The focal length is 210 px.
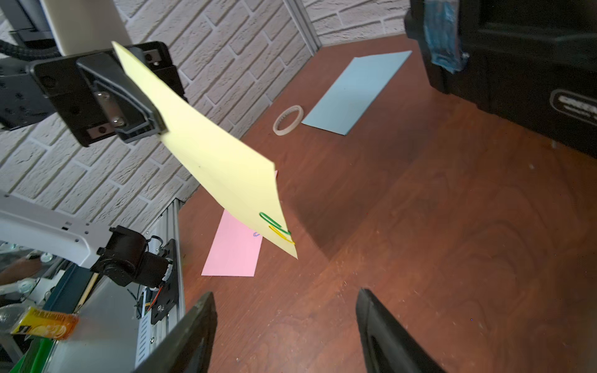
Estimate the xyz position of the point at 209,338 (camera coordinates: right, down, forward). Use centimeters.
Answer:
(-3.2, 5.9, 8.6)

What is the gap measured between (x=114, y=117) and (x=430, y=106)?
378 millimetres

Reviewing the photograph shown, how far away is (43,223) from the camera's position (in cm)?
34.9

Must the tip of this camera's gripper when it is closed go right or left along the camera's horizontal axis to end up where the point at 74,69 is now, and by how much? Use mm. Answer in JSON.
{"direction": "left", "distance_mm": 166}

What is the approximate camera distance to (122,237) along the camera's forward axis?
1.435 feet

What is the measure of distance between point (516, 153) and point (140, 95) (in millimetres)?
336

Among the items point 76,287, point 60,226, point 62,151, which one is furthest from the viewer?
point 76,287

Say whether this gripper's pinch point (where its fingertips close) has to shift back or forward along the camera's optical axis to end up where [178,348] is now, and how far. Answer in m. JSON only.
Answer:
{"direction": "back", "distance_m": 0.030}

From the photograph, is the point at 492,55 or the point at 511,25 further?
the point at 492,55

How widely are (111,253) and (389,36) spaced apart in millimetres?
720

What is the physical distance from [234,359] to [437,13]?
45.0cm

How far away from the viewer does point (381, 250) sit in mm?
241

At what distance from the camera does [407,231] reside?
0.24 metres

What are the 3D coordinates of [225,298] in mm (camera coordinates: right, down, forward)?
(-105, 180, 351)

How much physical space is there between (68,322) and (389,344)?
3.191 feet

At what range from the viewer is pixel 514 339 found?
15.4 cm

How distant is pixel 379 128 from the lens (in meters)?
0.34

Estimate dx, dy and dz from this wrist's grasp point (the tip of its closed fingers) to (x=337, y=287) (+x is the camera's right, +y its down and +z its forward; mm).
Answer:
(59, 66, 154)

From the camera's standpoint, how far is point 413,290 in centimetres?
20.5

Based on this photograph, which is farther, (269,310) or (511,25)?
(269,310)

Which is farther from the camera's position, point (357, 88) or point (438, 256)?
point (357, 88)

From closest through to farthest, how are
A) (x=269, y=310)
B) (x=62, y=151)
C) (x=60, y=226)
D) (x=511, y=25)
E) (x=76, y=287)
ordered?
1. (x=511, y=25)
2. (x=269, y=310)
3. (x=60, y=226)
4. (x=62, y=151)
5. (x=76, y=287)

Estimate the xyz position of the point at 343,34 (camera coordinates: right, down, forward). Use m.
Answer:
(0.169, -0.424, 0.640)

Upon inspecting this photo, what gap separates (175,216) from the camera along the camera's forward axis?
0.66m

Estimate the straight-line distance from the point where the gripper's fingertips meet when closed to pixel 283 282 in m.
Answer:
0.22

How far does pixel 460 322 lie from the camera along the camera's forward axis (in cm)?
17.4

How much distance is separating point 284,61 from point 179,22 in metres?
0.33
